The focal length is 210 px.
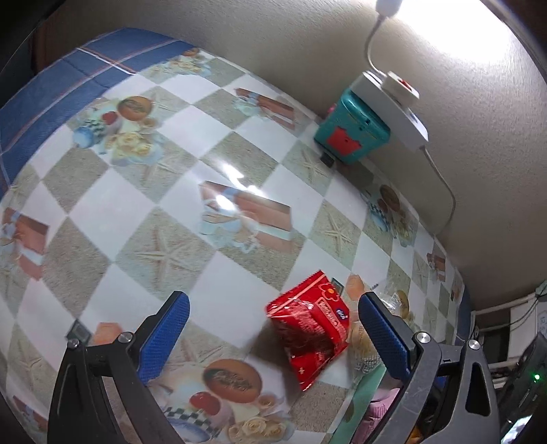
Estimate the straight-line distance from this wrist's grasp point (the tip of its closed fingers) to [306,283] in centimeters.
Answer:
5.0

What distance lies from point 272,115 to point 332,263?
209mm

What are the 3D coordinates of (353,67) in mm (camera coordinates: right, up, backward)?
(116, 241, -212)

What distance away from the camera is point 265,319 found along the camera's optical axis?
17.1cm

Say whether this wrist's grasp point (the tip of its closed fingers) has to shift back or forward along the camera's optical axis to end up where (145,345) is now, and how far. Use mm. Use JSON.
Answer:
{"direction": "back", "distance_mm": 68}

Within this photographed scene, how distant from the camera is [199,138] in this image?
0.644 feet

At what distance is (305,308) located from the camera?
0.489 feet

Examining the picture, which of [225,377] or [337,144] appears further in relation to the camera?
[337,144]

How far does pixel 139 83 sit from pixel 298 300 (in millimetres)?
321

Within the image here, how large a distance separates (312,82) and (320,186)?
0.179m

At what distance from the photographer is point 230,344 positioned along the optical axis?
0.497 ft

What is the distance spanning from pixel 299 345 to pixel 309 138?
256 millimetres

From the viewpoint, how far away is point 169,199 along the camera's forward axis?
0.166 m

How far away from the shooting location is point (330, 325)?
0.488 ft

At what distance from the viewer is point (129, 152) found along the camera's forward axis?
0.520ft

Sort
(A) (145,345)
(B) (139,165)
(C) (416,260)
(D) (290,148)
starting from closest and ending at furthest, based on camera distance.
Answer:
(A) (145,345) → (B) (139,165) → (D) (290,148) → (C) (416,260)

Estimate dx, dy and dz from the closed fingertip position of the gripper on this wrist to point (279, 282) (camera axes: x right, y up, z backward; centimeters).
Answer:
(0.7, -0.9, -5.6)

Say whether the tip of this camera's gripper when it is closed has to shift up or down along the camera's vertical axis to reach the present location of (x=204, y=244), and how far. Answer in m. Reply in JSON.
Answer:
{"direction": "up", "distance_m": 0.027}

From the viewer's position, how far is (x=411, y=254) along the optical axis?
30.0 cm

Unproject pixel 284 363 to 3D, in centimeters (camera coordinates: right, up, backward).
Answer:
(1.1, -11.6, -16.3)

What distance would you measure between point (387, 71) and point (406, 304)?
0.341 m

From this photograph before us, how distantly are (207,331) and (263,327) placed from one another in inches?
1.89

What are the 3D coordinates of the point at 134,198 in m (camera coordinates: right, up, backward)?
(-0.119, 0.031, -0.152)

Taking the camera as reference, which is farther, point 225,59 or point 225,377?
point 225,59

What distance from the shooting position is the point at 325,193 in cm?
24.8

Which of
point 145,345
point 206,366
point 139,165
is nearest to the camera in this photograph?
point 145,345

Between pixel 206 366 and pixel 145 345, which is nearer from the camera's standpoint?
pixel 145 345
